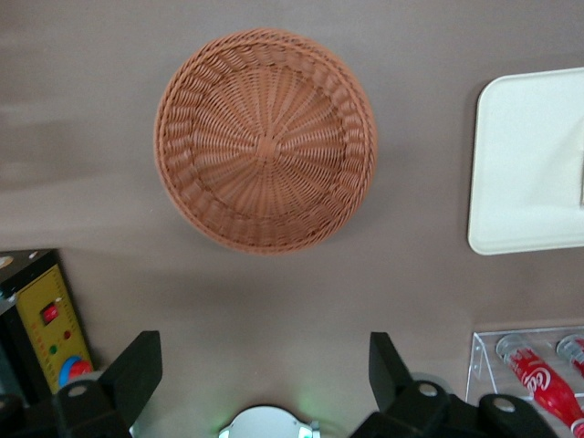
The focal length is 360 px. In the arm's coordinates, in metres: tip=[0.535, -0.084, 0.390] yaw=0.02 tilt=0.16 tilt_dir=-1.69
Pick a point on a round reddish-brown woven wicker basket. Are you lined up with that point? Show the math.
Round reddish-brown woven wicker basket: at (266, 134)
Spot straight below the gripper: (290, 176)
Gap right in the picture ~ -0.032 m
Gap up in the picture ~ 0.061 m
Picture right, in the arm's axes = (cos(yaw), sin(yaw)) = (cos(0.02), sin(0.02)) = (1.000, 0.020)
Picture up, in the arm's axes = (-sin(yaw), cos(yaw)) = (-0.020, 1.000)
Move = gap right * picture right + gap up * picture up = -0.032 * (1.000, 0.020) + 0.061 * (-0.020, 1.000) = (-0.033, 0.060) m
Target = tip + move = (0.535, -0.084) + (-0.033, 0.060) = (0.502, -0.024) m
Length of the move = sqrt((-0.033)**2 + 0.060**2) = 0.068 m
Lined up (within 0.02 m)? 0.068 >= 0.02, so no
